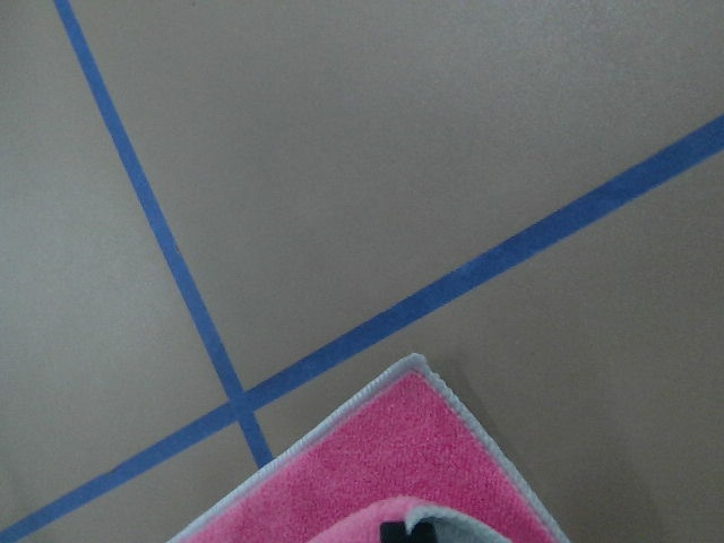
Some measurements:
Ranking point (261,470) and point (686,464) by depth, the farther comes out as point (261,470).
Measured in 3D, the distance from point (666,526) to point (332,153) is 0.190 m.
The extra depth of point (174,67) over point (690,234) is 0.092 m.
The camera's distance to point (666,526) comes out to 0.178 m.
The camera is separated from point (556,25) by 0.193 m.
Point (332,153) appears at a camera distance of 0.230 m.
